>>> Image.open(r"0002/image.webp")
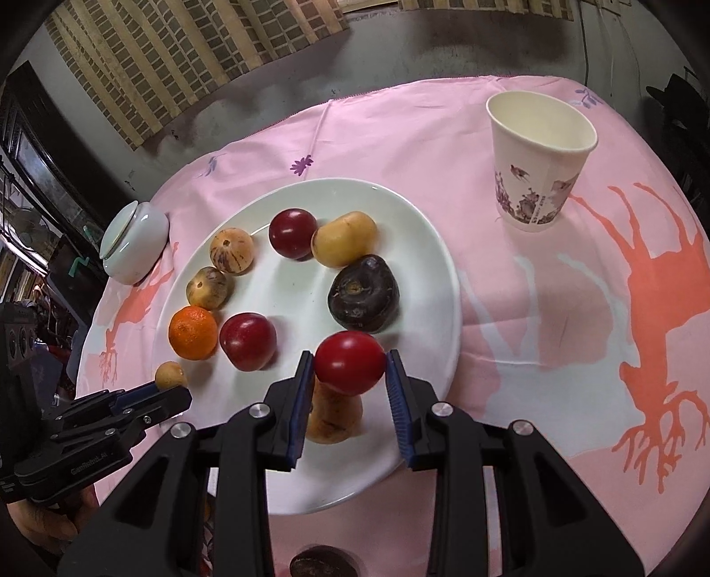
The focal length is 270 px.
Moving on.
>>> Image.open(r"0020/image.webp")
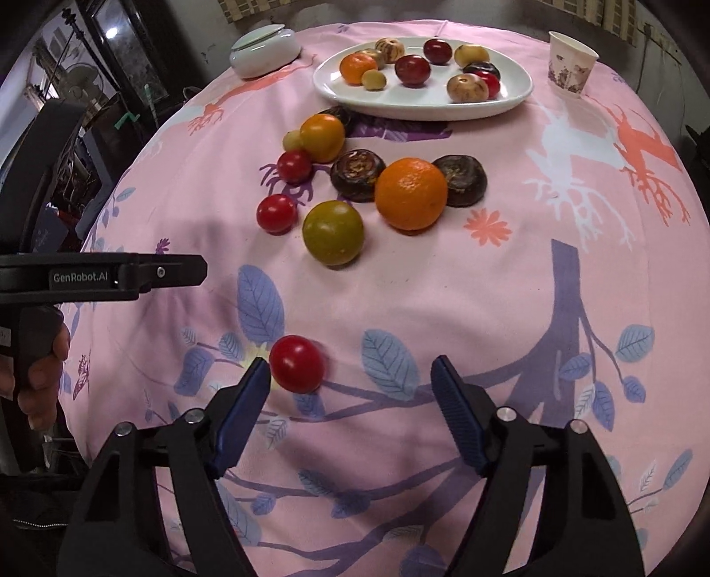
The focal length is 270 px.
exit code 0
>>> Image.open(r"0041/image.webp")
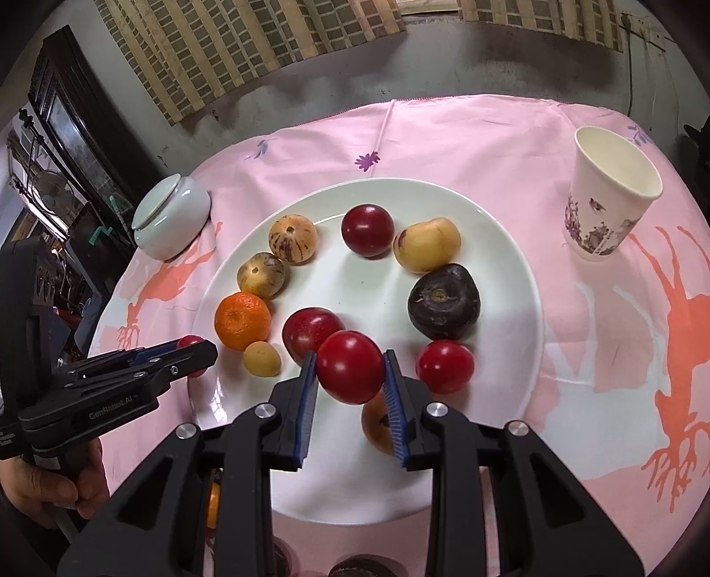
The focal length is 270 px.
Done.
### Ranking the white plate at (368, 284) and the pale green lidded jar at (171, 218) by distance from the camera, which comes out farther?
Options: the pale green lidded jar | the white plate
the pale green lidded jar

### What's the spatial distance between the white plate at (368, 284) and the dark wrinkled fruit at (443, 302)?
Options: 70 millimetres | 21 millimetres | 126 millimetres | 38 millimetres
70 millimetres

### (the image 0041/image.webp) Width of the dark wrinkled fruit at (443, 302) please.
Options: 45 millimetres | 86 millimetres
45 millimetres

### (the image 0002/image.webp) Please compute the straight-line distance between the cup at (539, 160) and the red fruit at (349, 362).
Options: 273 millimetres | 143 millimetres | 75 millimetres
143 millimetres

